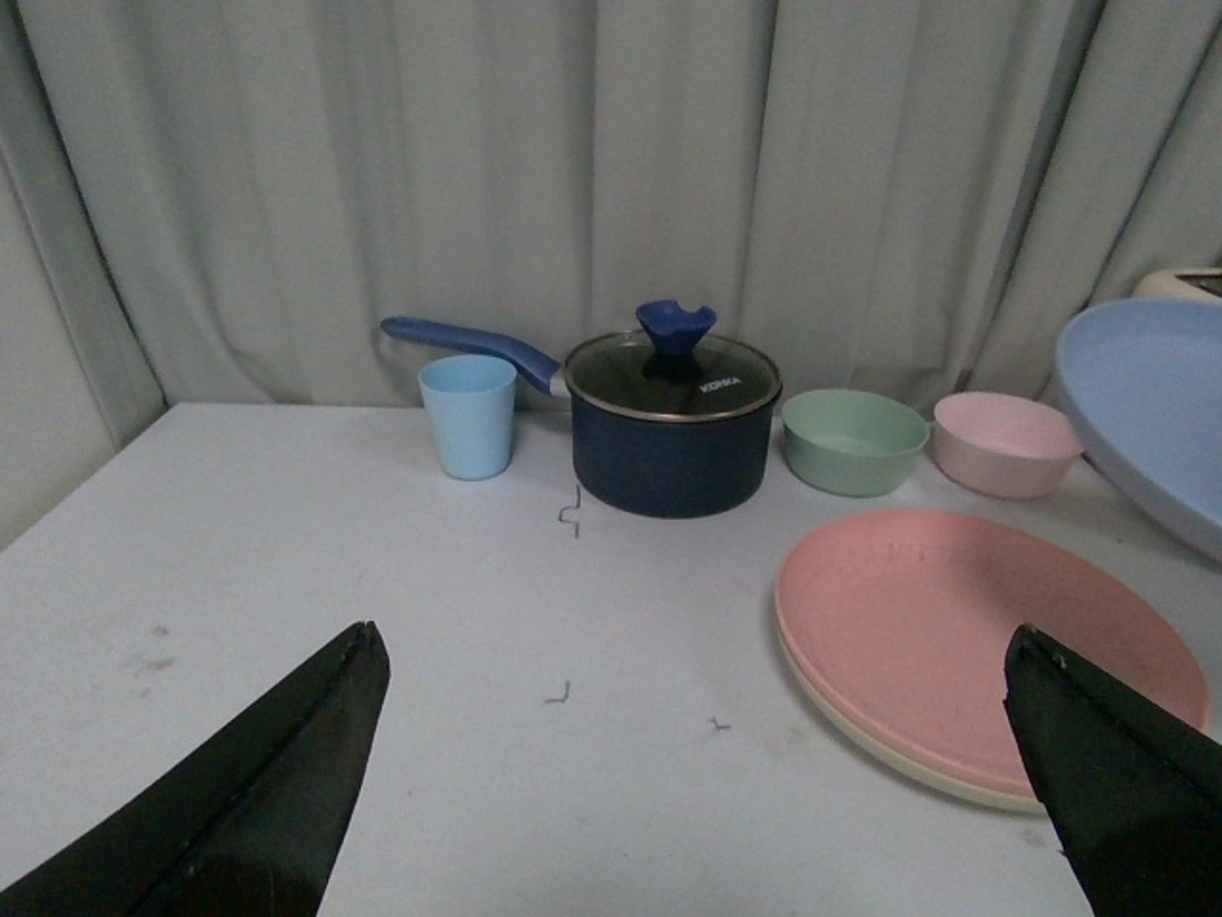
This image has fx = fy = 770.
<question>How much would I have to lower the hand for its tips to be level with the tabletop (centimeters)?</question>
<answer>The drop is 26.2 centimetres.</answer>
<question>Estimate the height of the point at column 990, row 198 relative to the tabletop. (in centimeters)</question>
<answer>It's 21.3 centimetres up.</answer>
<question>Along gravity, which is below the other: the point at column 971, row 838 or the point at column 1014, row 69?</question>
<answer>It's the point at column 971, row 838.</answer>
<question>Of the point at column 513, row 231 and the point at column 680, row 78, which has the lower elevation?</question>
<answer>The point at column 513, row 231 is lower.</answer>
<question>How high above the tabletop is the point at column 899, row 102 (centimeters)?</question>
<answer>It's 27.8 centimetres up.</answer>
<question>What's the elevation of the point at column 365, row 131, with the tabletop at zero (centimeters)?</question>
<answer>Its height is 25.0 centimetres.</answer>
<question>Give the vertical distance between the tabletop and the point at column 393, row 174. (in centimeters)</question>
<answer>It's 21.9 centimetres up.</answer>
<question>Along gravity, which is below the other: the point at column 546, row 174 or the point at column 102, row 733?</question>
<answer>The point at column 102, row 733 is lower.</answer>
